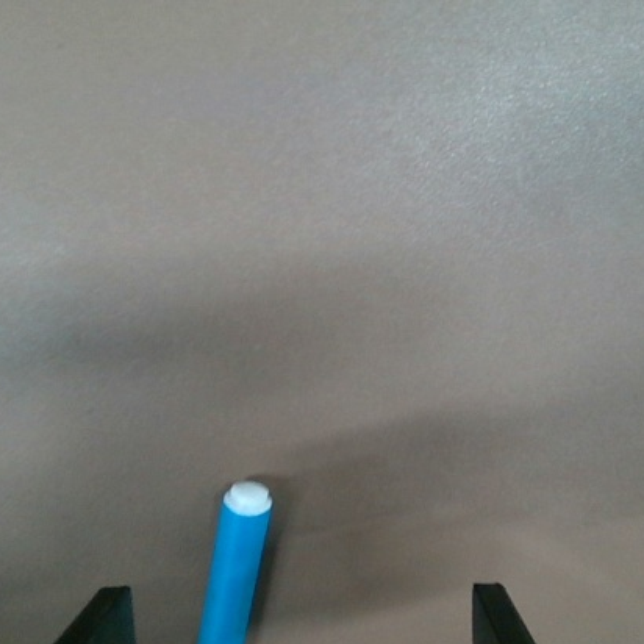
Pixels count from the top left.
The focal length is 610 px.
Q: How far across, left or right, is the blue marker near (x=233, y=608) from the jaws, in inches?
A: 1.0 inches to the left
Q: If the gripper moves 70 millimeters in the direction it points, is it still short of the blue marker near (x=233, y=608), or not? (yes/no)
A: no
